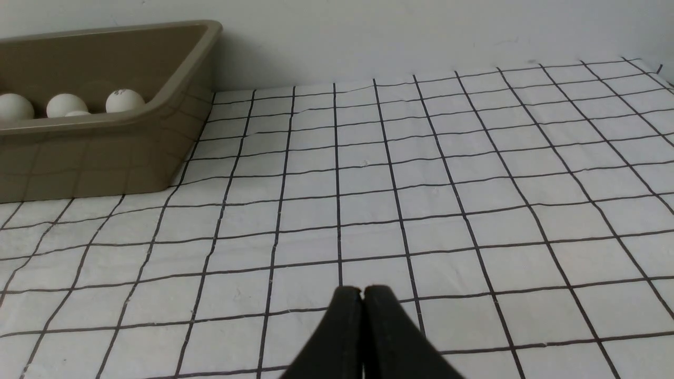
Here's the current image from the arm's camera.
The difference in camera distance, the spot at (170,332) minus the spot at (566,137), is -126 millimetres.
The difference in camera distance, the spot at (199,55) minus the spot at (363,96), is -110 millimetres.
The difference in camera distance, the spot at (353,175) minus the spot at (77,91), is -160 millimetres.
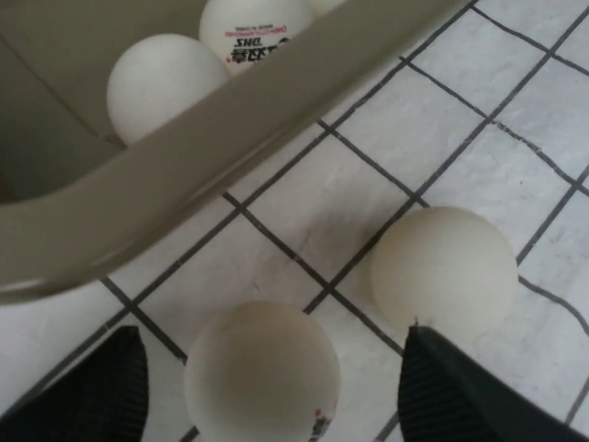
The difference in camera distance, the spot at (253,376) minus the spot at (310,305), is -46 millimetres.
